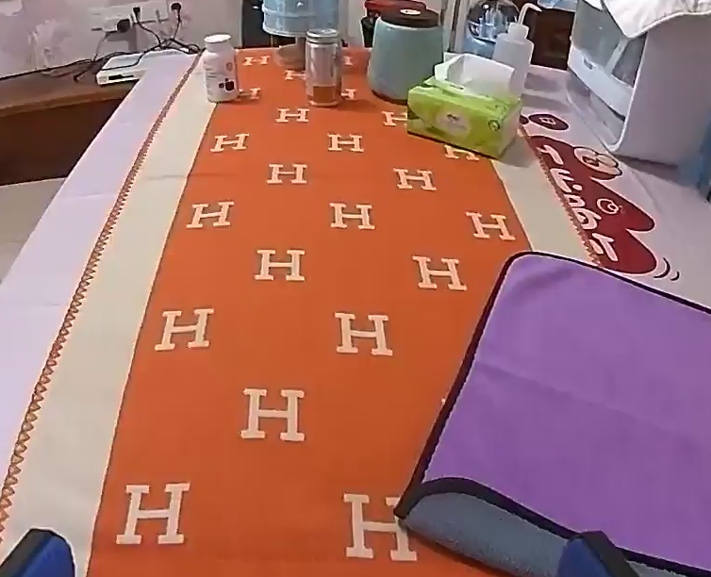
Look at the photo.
[request] Which one is deeper in the image, the white appliance located at (653, 55) or the purple towel located at (606, 413)?
[reply] The white appliance.
[request] Which one is deeper in the image, the green tissue box located at (465, 111) or the spot at pixel (689, 524)?
[reply] The green tissue box located at (465, 111).
[request] Which one is deeper in the image, the spot at pixel (354, 52) or the spot at pixel (66, 61)?
[reply] The spot at pixel (66, 61).
